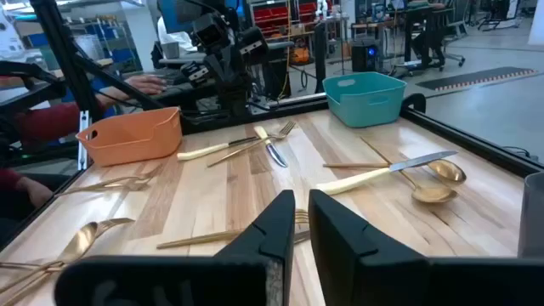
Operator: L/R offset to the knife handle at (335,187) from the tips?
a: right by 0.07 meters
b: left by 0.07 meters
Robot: a: right by 0.07 meters
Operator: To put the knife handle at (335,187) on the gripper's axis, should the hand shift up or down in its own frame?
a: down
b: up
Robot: a: down
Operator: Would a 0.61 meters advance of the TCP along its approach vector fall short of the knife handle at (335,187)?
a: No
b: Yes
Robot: a: No
